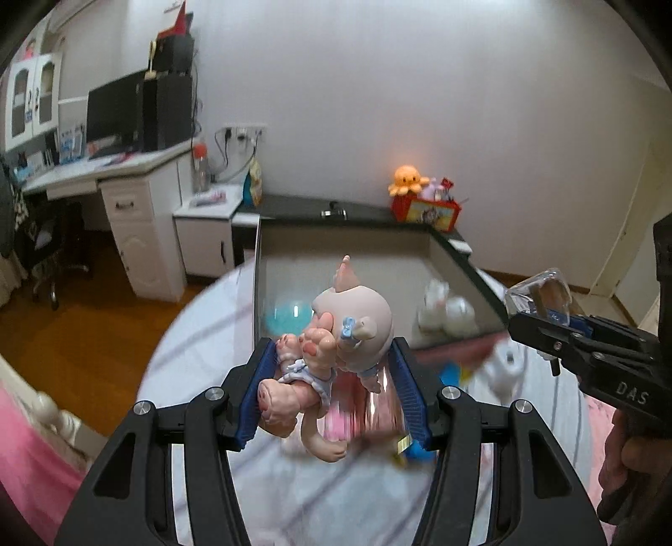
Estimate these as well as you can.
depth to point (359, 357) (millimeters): 102
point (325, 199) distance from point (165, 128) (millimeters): 937
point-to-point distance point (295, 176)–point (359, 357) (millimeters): 1370
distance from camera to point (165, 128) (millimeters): 857
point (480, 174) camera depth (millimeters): 1292
